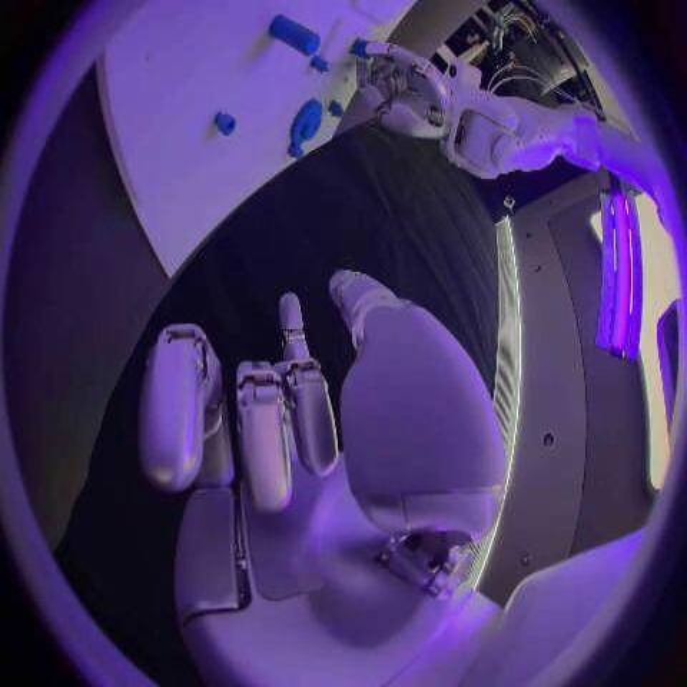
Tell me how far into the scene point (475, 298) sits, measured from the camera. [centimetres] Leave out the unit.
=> 140.5
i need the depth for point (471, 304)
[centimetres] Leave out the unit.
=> 135.1
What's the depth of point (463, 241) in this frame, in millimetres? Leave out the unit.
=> 1394
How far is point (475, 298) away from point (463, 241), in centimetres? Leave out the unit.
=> 41.8
